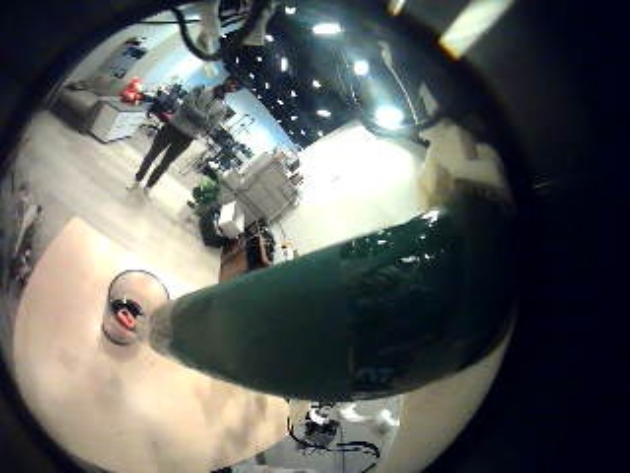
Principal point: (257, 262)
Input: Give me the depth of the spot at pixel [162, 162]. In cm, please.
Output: About 124.9 centimetres.
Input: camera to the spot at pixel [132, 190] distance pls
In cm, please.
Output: Approximately 128.2 centimetres.
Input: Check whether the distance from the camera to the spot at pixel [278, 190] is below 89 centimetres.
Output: no
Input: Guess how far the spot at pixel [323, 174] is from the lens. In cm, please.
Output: 202.8 centimetres from the camera.
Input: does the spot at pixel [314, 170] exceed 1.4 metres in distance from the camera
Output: yes
